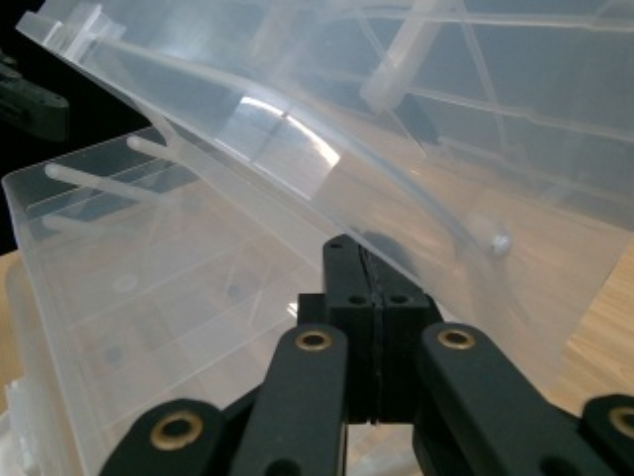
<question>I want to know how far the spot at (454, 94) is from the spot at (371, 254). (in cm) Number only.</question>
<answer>4.1</answer>
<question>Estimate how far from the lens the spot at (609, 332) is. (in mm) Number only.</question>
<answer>337</answer>
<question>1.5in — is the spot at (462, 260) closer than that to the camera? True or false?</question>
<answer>False.</answer>
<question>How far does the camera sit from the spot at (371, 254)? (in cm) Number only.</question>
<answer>10.6</answer>
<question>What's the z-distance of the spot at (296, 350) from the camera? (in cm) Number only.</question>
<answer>6.8</answer>
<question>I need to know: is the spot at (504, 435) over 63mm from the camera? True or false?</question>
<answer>False.</answer>
